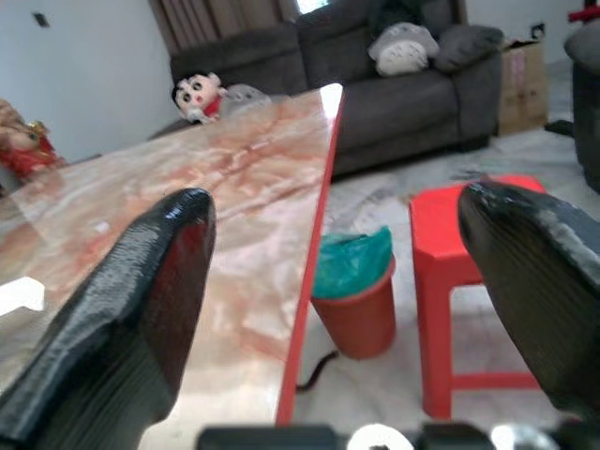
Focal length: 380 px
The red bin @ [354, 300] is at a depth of 0.884 m.
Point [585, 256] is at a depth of 0.060 m.
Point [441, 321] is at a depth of 0.717 m.
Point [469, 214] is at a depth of 0.093 m.
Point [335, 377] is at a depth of 1.013 m.
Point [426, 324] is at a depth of 0.734 m.
